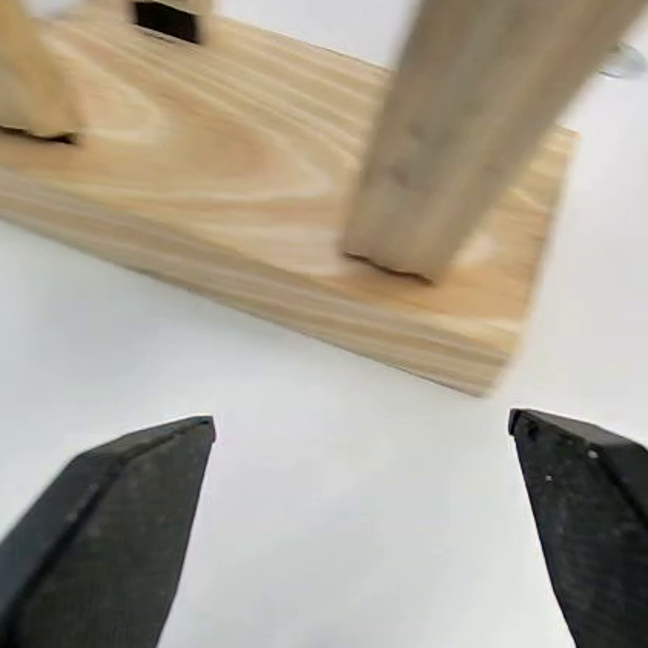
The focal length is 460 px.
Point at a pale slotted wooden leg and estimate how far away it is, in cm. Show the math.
Location: (504, 43)
Endpoints: (412, 33), (543, 134)
Apparent size = sqrt((543 - 412)**2 + (134 - 33)**2) = 165 px
Actual size ~ 4.2 cm
Distance from the camera = focal length * actual size / apparent size = 460 * 4.2 / 165 = 11.7 cm
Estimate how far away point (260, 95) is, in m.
0.227
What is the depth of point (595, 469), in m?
0.070
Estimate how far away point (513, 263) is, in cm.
18.7
